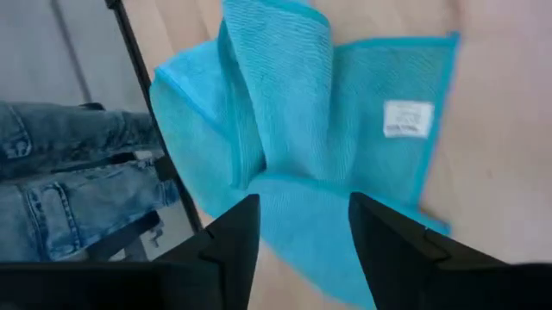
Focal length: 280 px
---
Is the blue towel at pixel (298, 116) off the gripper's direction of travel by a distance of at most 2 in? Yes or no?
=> Yes
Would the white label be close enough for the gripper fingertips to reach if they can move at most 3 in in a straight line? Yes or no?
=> No
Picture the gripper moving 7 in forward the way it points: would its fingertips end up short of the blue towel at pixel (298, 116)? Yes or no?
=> No
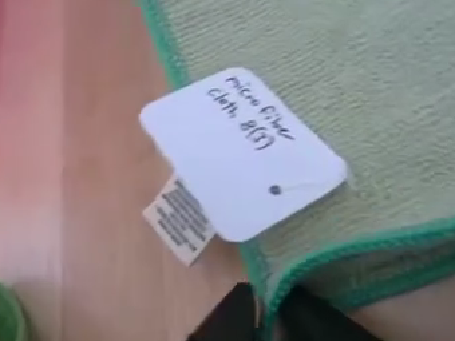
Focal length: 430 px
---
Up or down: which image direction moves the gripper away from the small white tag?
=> Down
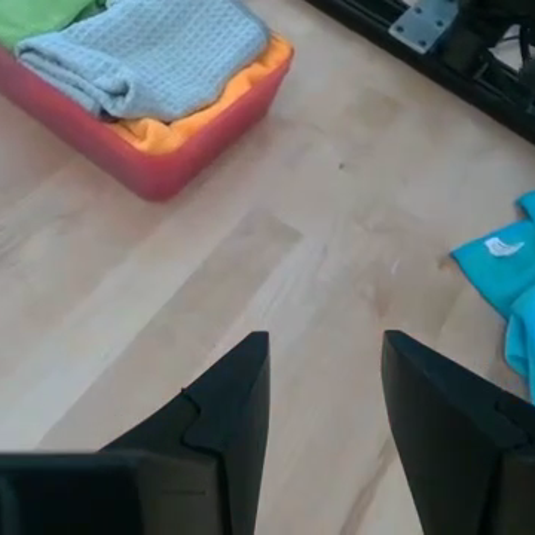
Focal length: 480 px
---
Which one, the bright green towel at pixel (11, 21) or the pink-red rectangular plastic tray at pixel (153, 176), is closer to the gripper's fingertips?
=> The pink-red rectangular plastic tray
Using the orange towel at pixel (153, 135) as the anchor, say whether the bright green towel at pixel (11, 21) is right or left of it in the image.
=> Left
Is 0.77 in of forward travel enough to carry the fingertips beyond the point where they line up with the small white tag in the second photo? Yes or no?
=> Yes
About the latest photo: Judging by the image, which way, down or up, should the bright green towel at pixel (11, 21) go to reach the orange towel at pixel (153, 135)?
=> Down
